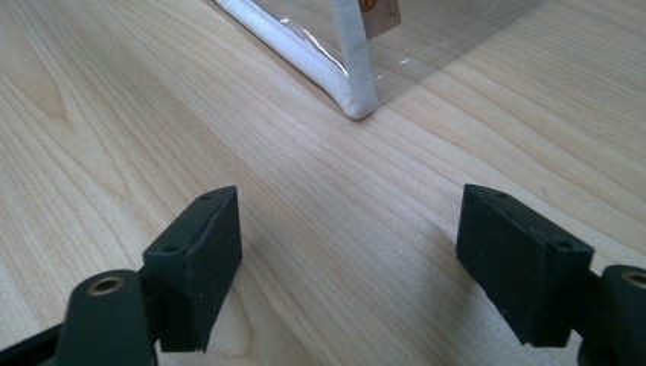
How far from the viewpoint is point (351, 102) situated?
12.6 cm

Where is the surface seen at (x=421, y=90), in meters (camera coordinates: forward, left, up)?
(0.139, -0.042, 0.039)

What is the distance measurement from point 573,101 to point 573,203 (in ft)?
0.167

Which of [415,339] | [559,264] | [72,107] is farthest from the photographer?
[72,107]

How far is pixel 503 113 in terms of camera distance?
0.437 feet

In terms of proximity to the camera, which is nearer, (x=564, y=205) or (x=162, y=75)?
(x=564, y=205)

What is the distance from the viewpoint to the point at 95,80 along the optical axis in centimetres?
14.2

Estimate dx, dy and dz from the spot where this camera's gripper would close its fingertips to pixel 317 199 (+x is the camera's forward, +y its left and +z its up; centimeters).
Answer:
(0.1, 1.0, 0.1)

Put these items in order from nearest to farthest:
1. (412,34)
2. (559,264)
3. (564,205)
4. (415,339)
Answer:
(559,264)
(415,339)
(564,205)
(412,34)

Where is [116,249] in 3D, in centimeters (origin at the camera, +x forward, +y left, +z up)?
(10.4, 6.5, -2.1)

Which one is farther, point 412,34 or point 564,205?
point 412,34

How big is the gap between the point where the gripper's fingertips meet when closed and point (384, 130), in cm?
3.5

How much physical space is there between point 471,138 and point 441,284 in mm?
59

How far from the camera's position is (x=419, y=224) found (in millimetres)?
109

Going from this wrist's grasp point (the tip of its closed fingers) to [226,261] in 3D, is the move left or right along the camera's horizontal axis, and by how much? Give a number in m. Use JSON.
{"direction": "left", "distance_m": 0.031}

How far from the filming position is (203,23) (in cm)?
16.2

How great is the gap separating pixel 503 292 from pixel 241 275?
70 mm

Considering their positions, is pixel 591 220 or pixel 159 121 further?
pixel 159 121

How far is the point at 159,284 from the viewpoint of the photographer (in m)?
0.060

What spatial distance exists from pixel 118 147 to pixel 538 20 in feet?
0.659

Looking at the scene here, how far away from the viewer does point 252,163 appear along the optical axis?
121 mm

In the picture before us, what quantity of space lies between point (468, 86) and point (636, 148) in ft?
0.213

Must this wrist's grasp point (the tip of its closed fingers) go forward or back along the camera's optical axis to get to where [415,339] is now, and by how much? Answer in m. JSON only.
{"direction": "back", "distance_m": 0.021}

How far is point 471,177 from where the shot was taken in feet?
0.387

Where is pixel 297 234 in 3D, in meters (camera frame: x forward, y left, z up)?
(0.107, 0.008, -0.016)

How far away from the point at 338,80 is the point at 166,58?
0.266ft

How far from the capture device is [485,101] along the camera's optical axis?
136 mm
